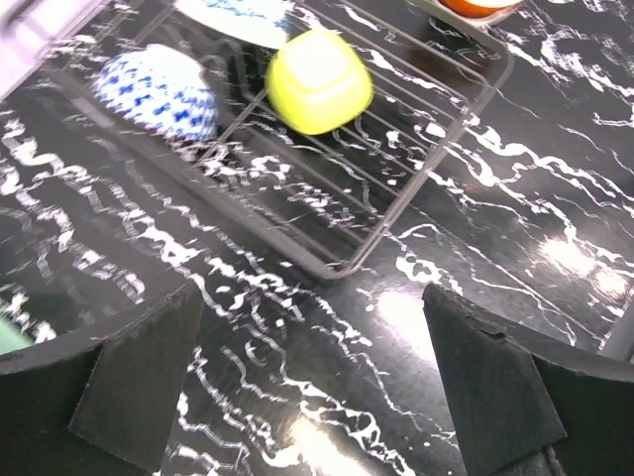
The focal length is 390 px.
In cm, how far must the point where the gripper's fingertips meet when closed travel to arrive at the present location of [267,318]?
24.9

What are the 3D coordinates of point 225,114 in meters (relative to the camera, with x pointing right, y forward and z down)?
(-0.108, 0.448, -0.148)

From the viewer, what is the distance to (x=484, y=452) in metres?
0.098

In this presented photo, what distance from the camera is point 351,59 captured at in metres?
0.382

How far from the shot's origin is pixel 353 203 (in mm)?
413

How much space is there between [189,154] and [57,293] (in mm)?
203

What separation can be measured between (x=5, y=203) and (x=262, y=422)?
0.377 m

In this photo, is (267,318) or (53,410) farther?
(267,318)

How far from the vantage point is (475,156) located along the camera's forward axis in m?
0.420

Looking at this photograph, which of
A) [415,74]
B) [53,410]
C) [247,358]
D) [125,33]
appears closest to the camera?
[53,410]

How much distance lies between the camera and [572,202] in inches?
15.79

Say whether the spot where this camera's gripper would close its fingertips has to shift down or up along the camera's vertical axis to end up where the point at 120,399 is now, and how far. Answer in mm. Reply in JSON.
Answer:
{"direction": "down", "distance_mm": 17}

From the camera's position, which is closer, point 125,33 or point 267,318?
point 267,318

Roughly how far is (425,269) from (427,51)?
0.264 meters

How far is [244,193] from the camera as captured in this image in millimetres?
422

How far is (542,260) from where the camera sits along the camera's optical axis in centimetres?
38.8

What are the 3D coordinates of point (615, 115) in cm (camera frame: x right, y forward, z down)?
(33.0, 42.4, -14.0)

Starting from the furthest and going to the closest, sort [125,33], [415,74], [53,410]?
[125,33], [415,74], [53,410]

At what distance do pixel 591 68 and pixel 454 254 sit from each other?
0.279 metres

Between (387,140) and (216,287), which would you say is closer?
(216,287)

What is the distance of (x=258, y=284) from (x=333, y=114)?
0.188 meters

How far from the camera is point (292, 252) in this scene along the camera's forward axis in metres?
0.402

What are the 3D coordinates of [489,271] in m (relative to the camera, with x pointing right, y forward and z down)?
(0.173, 0.388, 0.030)

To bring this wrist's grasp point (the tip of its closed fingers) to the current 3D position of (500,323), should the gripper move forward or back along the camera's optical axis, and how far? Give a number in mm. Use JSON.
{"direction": "back", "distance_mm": 46}

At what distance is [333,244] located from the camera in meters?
0.402

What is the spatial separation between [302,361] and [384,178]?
20.8 cm

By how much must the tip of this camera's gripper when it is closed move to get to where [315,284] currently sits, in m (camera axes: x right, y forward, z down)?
(-0.001, 0.244, 0.024)
